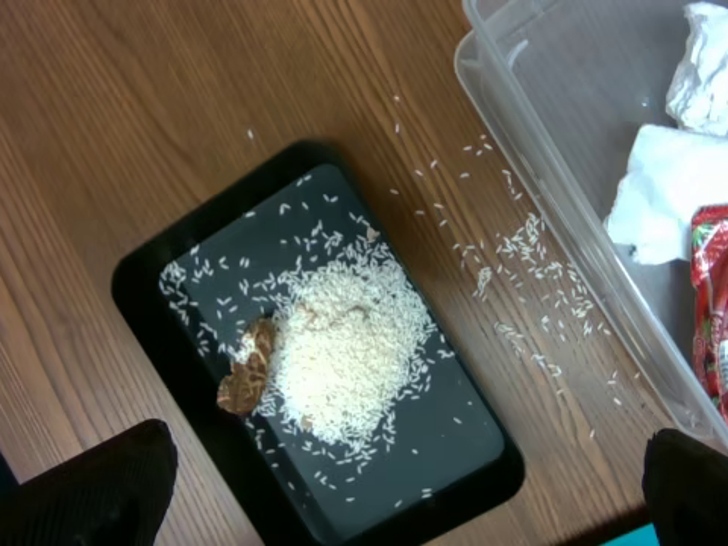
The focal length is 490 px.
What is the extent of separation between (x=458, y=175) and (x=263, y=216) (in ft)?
0.47

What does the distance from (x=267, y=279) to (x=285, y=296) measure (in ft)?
0.06

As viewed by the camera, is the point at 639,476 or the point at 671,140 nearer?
the point at 671,140

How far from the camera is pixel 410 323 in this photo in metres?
0.35

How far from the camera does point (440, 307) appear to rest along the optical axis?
350mm

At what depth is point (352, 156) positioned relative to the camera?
355mm

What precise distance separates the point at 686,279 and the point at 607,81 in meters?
0.14

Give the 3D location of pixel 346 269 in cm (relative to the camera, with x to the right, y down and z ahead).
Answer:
(-1.2, -0.3, 35.8)

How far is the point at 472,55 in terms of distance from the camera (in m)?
0.33

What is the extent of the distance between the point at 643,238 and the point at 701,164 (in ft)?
0.18

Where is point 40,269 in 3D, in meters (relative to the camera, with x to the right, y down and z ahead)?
(-0.252, -0.003, 0.409)

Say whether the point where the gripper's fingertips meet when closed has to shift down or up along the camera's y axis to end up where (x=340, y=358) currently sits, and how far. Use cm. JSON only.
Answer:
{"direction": "down", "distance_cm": 2.8}

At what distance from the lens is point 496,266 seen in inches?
13.43

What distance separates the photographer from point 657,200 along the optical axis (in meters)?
0.29

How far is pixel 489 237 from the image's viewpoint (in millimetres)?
341

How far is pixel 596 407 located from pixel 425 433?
0.12 metres

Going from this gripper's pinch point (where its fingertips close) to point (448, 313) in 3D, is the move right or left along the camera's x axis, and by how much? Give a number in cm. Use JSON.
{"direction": "right", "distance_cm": 5.2}

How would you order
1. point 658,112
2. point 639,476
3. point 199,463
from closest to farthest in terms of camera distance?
point 658,112, point 639,476, point 199,463

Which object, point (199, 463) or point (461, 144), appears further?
point (199, 463)

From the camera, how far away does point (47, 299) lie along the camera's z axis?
0.41m

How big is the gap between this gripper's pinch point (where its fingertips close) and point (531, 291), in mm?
267

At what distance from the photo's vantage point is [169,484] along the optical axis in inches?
3.90

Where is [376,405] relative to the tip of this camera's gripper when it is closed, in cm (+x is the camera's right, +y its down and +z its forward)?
(0.2, 6.3, 26.7)

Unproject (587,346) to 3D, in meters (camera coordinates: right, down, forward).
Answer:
(0.158, 0.052, 0.333)

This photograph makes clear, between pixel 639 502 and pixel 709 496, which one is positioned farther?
pixel 639 502

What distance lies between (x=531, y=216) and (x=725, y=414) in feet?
0.58

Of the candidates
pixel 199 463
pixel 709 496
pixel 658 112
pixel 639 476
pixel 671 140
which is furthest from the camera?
pixel 199 463
